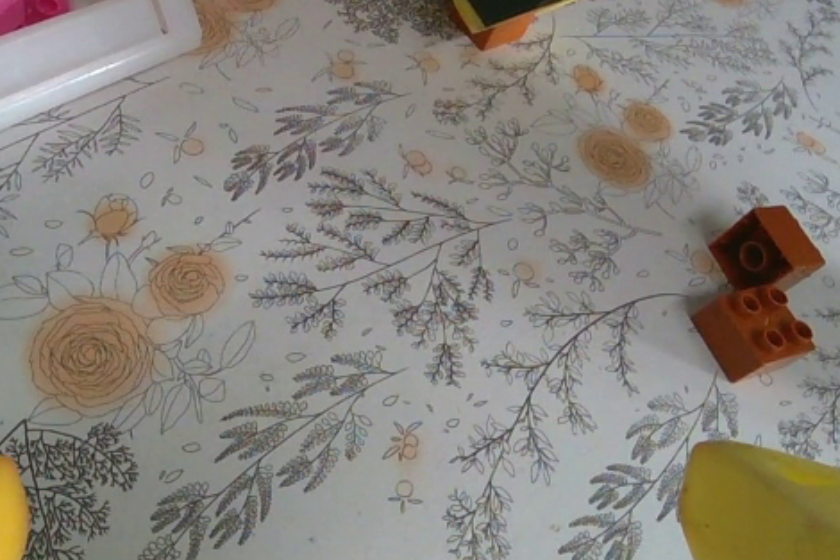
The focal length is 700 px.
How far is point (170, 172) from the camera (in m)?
0.282
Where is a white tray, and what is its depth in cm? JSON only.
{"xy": [131, 22], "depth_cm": 26.9}
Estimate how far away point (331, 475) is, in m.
0.227
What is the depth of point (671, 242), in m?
0.323
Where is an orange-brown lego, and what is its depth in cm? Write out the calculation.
Location: (751, 331)
Edges: (733, 292), (776, 368)
Span in pixels = √((776 - 733)² + (368 - 292)²) = 87 px
Actual span ≈ 3.3 cm
Depth = focal length × actual span / span in pixels = 700 × 3.3 / 87 = 26.6 cm
